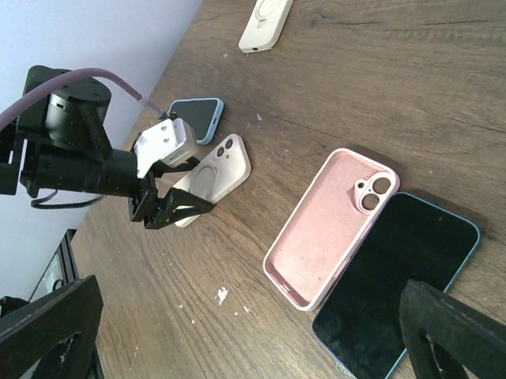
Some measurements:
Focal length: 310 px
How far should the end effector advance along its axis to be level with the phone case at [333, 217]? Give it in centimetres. 18.6 centimetres
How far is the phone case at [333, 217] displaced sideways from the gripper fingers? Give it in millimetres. 74 millimetres right
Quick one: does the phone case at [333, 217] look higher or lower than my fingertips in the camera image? higher
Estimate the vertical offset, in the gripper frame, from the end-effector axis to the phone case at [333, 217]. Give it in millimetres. 78 millimetres down
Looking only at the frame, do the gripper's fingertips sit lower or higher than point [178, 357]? higher
